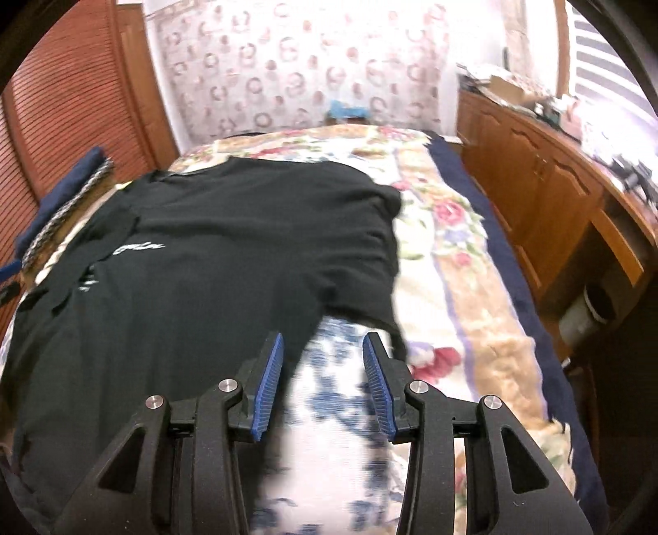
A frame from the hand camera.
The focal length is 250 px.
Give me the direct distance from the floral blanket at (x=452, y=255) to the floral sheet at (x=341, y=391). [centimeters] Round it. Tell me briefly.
Between the floral blanket at (x=452, y=255) and the floral sheet at (x=341, y=391), the distance is 52 centimeters.
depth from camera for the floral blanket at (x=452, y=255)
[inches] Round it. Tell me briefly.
The floral blanket at (x=452, y=255) is at a depth of 21 inches.
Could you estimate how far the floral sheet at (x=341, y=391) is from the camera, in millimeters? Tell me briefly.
The estimated depth of the floral sheet at (x=341, y=391) from the camera is 131 millimeters.
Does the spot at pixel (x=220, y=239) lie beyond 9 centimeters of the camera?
Yes.
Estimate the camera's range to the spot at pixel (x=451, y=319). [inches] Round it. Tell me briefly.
Looking through the camera, the spot at pixel (x=451, y=319) is about 17 inches away.
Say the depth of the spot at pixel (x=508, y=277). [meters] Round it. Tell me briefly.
The spot at pixel (x=508, y=277) lies at roughly 0.49 meters from the camera.
